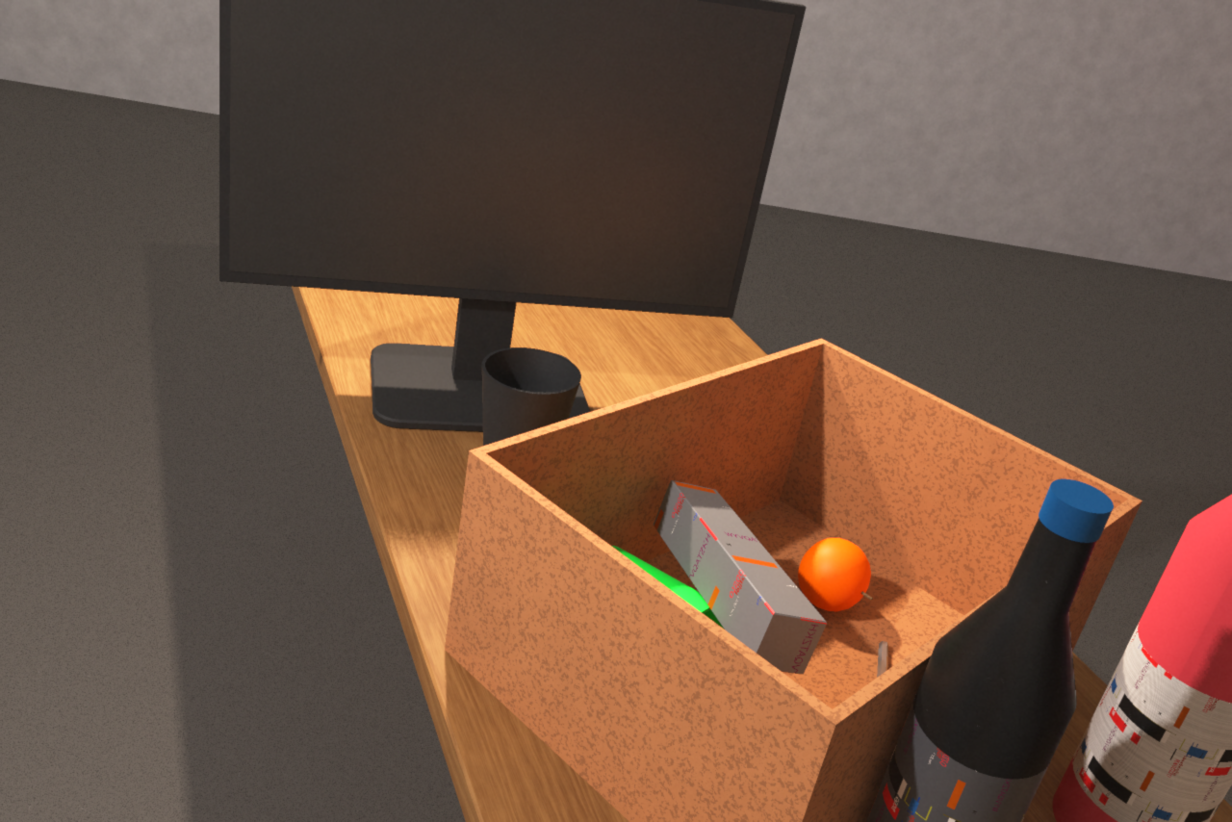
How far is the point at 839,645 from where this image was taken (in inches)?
35.19

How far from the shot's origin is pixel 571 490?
0.825 meters

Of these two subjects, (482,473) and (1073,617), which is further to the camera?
(1073,617)

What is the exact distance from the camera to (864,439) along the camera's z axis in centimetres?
98.9

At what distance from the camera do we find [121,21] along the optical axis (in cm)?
401.7

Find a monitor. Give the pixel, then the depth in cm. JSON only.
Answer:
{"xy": [497, 163], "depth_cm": 104.9}

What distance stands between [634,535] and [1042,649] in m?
0.408

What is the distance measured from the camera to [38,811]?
143.5cm

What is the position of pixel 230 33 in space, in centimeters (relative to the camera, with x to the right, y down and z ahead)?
(-32.6, -31.9, 94.7)

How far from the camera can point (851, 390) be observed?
0.987 m

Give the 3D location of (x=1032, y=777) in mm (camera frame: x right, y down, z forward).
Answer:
(218, 191, 586)

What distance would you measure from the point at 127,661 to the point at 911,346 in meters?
2.356

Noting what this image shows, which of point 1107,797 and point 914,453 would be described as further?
point 914,453

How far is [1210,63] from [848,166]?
1339mm

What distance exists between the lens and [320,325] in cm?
124.3

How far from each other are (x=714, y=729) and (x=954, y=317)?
317.5 cm

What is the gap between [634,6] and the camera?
100.4cm

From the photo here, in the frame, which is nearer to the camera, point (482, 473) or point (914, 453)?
point (482, 473)
